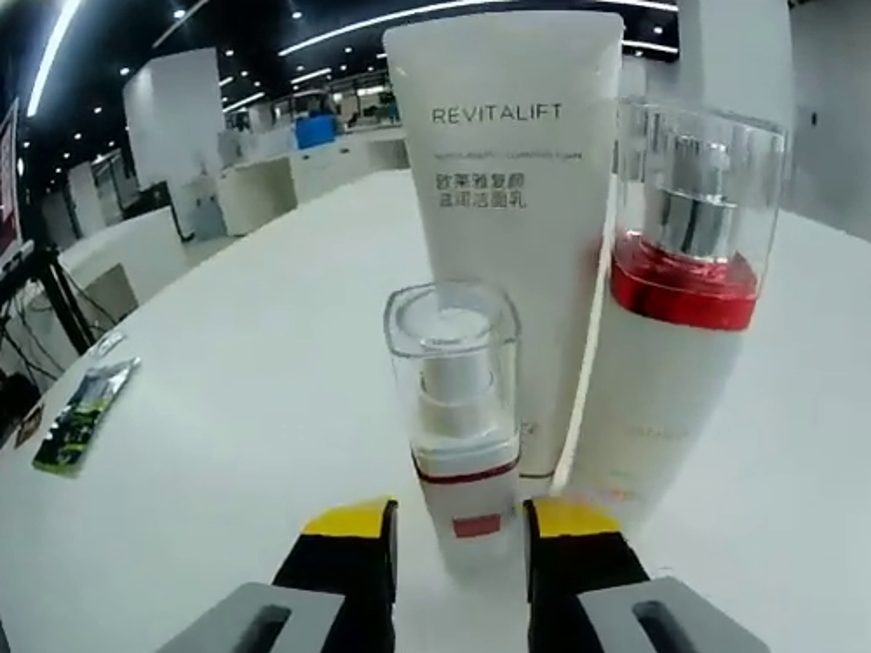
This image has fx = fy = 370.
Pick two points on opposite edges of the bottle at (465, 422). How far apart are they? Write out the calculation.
Physical size ≈ 2.7 cm
Endpoints: (409, 435), (516, 412)
Size in the image = sqrt((516 - 409)^2 + (435 - 412)^2) = 109 px
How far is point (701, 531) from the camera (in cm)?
13.0
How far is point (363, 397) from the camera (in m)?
0.226
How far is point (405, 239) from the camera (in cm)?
45.2
